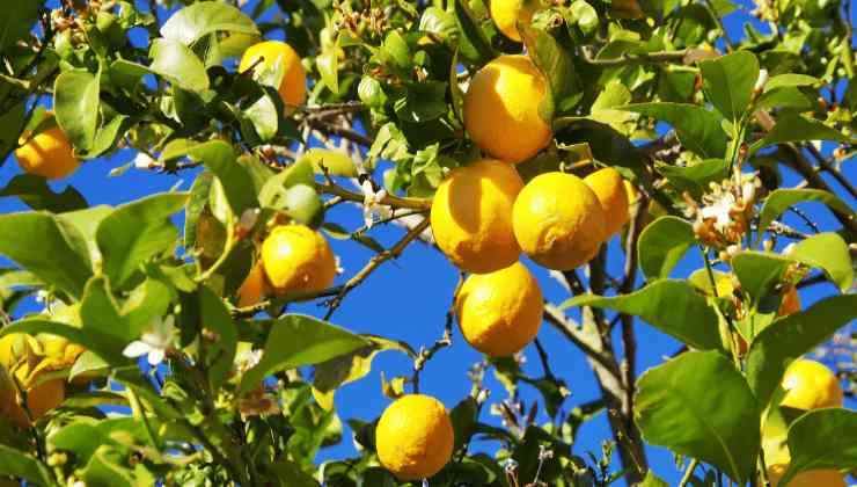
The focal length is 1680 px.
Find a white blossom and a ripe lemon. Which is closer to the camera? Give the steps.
White blossom: pixel (153, 341), depth: about 90.1 cm
Ripe lemon: pixel (477, 216), depth: about 109.5 cm
Depths: 90.1 < 109.5
Closer to the camera: white blossom
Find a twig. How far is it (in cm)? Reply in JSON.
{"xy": [383, 201], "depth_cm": 114.9}
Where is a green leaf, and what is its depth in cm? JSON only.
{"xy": [665, 311], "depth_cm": 95.3}
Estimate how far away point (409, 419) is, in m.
1.268
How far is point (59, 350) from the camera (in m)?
1.137
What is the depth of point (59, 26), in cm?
116.2
